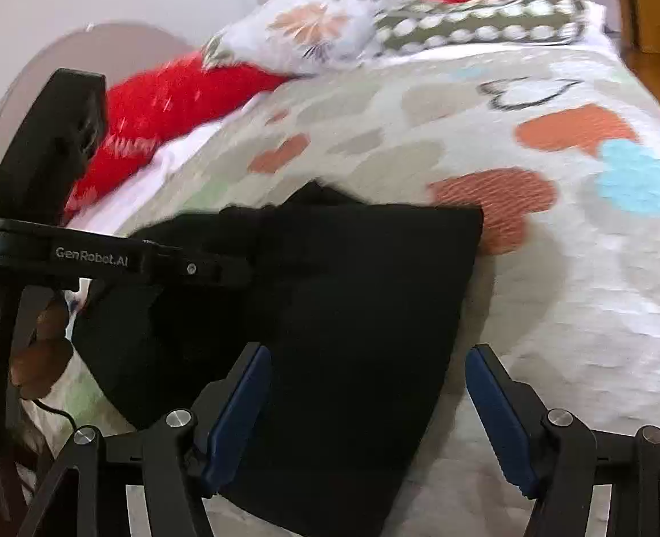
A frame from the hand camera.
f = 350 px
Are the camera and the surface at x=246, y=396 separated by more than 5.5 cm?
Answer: yes
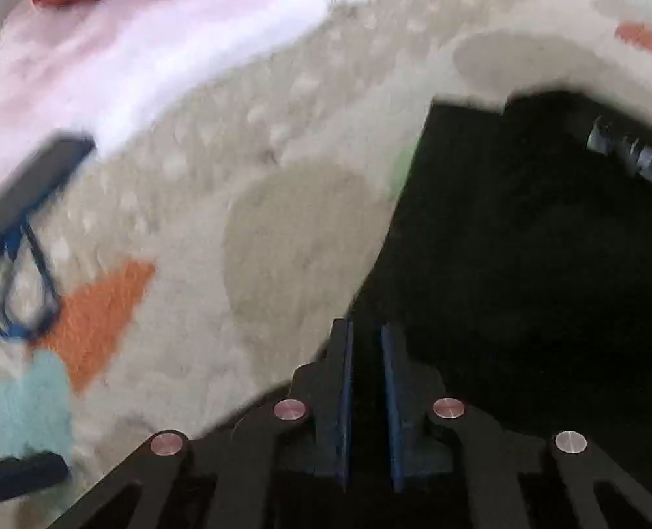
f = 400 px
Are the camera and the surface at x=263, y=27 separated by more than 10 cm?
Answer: yes
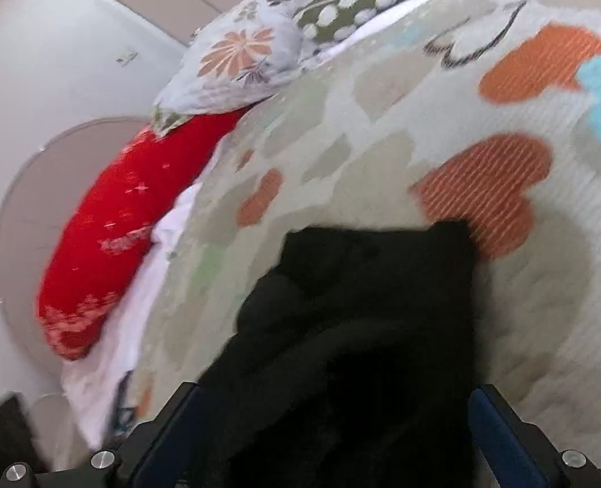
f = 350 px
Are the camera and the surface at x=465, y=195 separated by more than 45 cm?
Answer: no
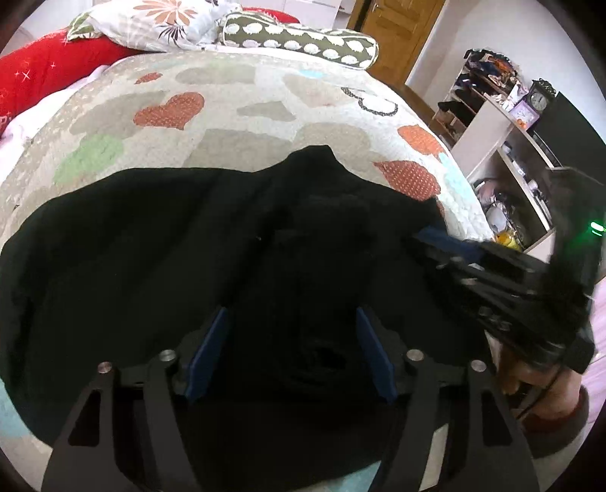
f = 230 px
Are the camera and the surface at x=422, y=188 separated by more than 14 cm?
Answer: yes
